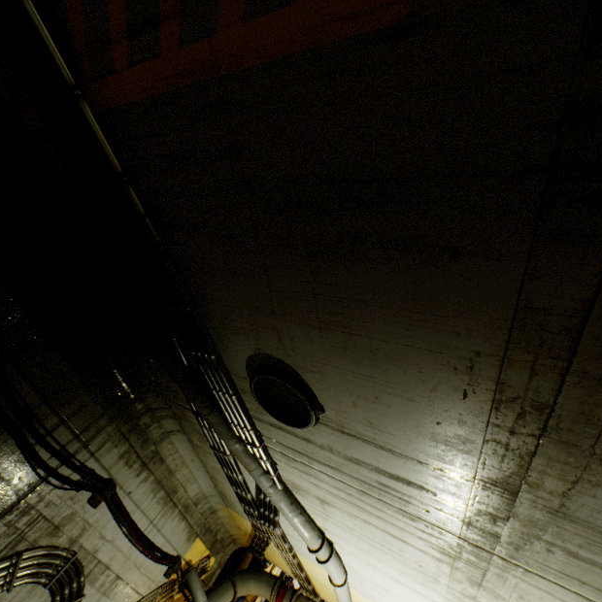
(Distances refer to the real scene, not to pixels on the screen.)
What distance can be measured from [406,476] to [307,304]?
1934 millimetres

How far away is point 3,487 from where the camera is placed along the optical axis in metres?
3.85

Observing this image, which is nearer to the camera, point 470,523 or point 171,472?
point 470,523

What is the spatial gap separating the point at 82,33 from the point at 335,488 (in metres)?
4.80

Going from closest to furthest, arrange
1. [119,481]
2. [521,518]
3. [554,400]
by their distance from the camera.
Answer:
1. [554,400]
2. [521,518]
3. [119,481]

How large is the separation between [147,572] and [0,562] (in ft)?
9.74

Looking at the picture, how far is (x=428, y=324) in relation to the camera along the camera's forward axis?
6.27ft

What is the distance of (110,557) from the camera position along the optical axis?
5250 mm

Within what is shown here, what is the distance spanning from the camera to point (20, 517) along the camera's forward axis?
13.3 feet

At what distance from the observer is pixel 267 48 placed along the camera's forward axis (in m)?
1.54

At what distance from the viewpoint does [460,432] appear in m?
2.25

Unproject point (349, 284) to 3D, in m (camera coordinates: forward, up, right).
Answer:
(2.05, 0.11, 0.32)

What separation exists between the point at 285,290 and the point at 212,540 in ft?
26.6

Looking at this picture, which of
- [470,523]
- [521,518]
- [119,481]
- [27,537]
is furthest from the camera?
[119,481]

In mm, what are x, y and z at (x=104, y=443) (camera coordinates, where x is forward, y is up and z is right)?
(4874, -2251, -3095)

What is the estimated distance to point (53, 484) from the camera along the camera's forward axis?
431 centimetres

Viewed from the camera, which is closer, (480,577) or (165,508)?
(480,577)

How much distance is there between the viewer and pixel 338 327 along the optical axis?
231 centimetres

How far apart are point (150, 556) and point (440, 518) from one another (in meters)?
5.95

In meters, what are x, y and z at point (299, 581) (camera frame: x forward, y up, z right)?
(6.79, -6.16, -0.03)

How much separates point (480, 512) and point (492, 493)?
0.34 meters

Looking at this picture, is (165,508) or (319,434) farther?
(165,508)

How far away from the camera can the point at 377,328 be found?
2.13 metres
